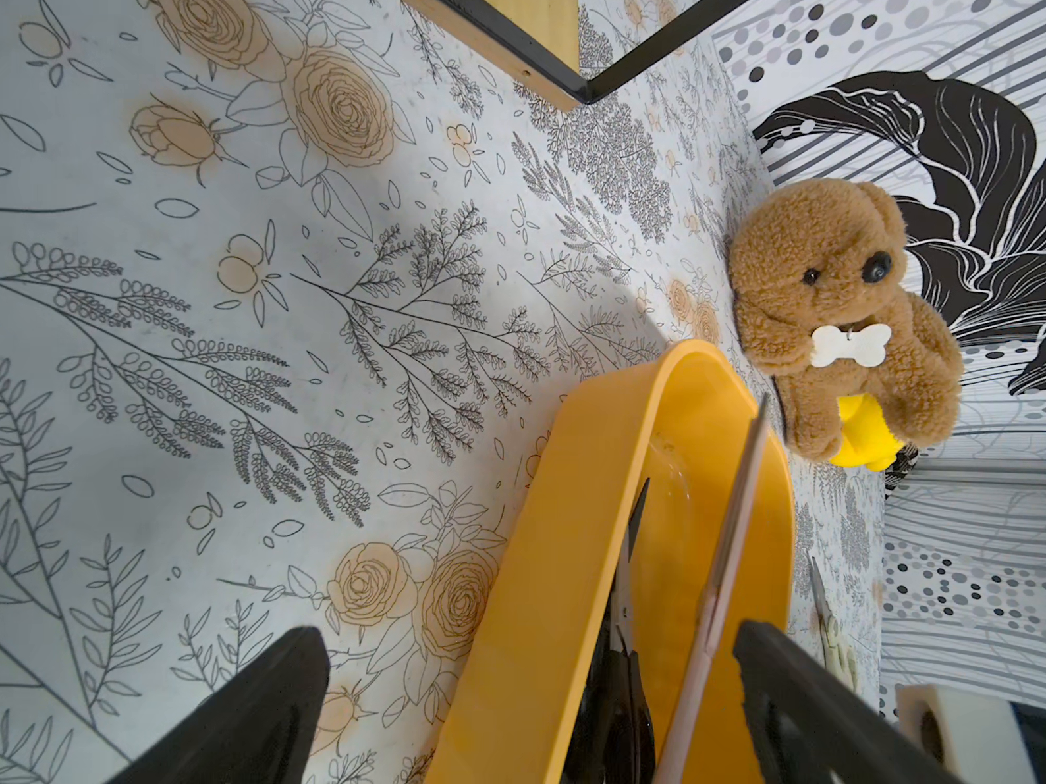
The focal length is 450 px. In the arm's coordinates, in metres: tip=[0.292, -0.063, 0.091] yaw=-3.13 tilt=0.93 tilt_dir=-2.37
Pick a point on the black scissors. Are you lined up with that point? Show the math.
Black scissors: pixel (613, 736)
Going straight down, the gripper lands at: (358, 569)
Error right in the picture ≈ 0.092 m
Error up in the picture ≈ -0.071 m
Picture right, in the arm's axes = (cos(yaw), sin(yaw)) = (cos(-3.13), sin(-3.13)) = (-1.000, -0.012)
Picture up, in the arm's axes = (-sin(yaw), cos(yaw)) = (0.012, -1.000)
Move = error right × picture right + error up × picture up = 0.092 × (-1.000, -0.012) + (-0.071) × (0.012, -1.000) = (-0.093, 0.070) m
Goal = tip + move = (0.292, -0.063) + (-0.093, 0.070) = (0.199, 0.007) m
Distance to move = √((-0.093)² + 0.070²) = 0.116 m
Lined up (within 0.02 m)? 0.116 ≥ 0.02, so no
